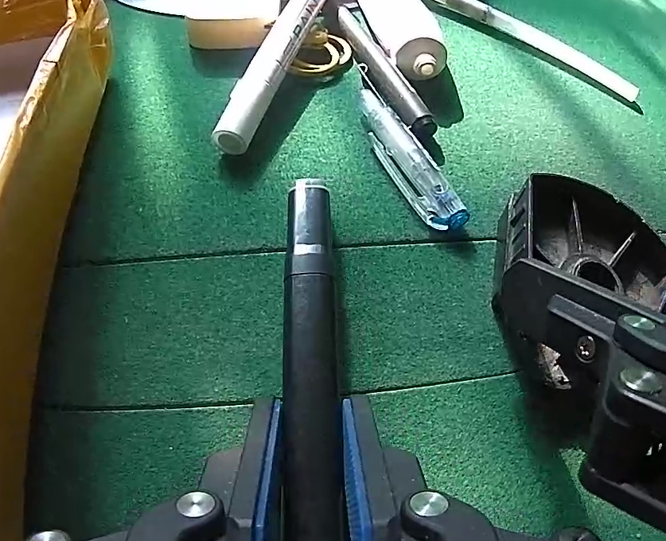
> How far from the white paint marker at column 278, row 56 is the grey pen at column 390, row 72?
0.046 metres.
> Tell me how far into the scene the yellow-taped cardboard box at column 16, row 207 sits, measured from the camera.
0.103 metres.
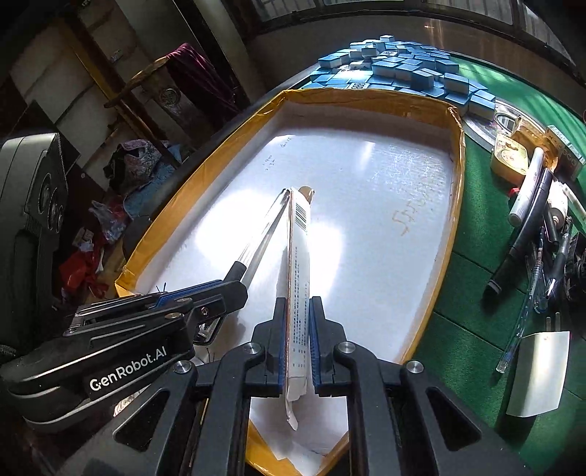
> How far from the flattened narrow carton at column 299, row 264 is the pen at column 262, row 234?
0.053 metres.
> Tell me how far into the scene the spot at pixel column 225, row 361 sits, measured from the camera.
0.070 metres.
